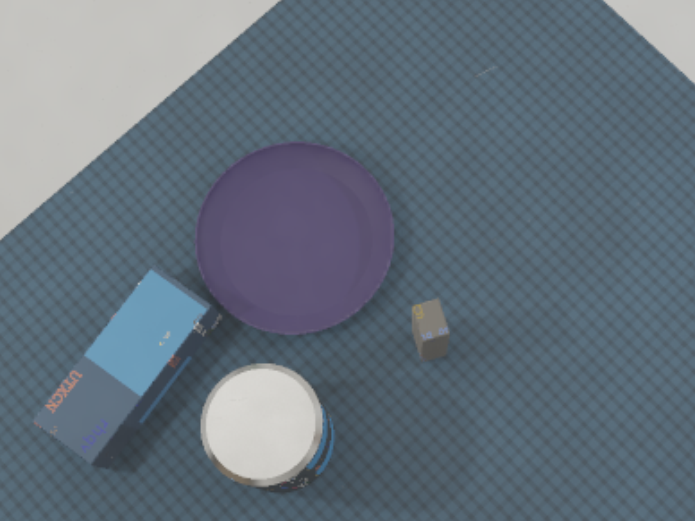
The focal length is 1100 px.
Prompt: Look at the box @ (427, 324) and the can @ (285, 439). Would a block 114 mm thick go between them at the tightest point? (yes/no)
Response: No

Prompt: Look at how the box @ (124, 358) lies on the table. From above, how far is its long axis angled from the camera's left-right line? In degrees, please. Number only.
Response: 54

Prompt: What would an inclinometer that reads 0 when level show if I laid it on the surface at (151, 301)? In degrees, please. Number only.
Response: 0

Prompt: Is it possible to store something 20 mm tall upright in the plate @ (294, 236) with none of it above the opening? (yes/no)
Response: No

